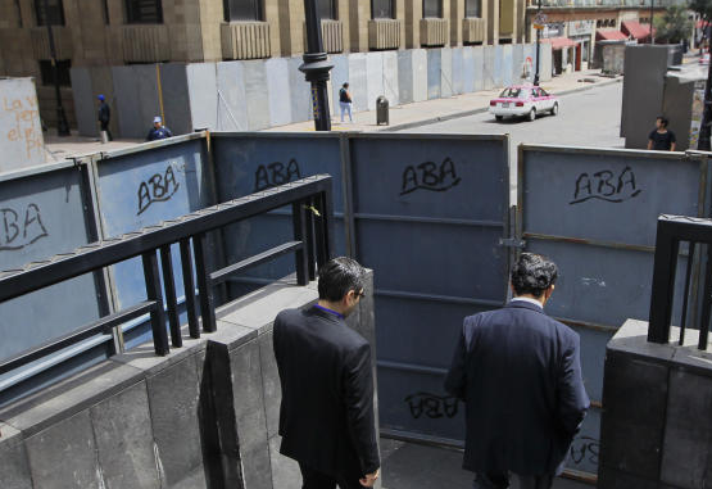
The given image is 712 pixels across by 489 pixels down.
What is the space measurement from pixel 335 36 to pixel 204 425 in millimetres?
28637

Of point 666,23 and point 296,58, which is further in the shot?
point 666,23

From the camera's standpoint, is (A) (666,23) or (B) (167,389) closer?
(B) (167,389)

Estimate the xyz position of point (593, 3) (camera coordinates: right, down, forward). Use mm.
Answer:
(19054, -19371, 56560)

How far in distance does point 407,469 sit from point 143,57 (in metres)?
23.0

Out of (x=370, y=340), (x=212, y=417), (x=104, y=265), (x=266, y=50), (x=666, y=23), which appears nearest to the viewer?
(x=104, y=265)

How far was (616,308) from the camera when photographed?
20.7ft

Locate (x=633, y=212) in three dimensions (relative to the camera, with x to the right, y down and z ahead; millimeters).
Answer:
(2353, -273, 5999)

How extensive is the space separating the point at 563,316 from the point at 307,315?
3732mm

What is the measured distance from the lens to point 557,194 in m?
6.33

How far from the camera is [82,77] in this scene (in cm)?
2821

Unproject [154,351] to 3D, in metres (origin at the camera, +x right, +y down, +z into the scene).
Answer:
(-1.01, 0.53, 3.80)

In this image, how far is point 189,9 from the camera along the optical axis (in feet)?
82.9

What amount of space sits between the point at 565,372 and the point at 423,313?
3.76m

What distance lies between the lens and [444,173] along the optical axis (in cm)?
670

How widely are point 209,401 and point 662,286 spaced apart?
98.8 inches

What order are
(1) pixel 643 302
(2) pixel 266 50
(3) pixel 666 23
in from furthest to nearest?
(3) pixel 666 23 > (2) pixel 266 50 > (1) pixel 643 302

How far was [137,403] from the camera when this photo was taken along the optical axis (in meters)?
3.59

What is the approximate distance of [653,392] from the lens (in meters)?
3.90

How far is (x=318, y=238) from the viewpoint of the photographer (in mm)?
4862

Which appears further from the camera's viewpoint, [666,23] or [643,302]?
[666,23]

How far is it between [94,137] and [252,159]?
22.6 meters

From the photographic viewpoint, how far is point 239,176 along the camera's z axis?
7939 millimetres
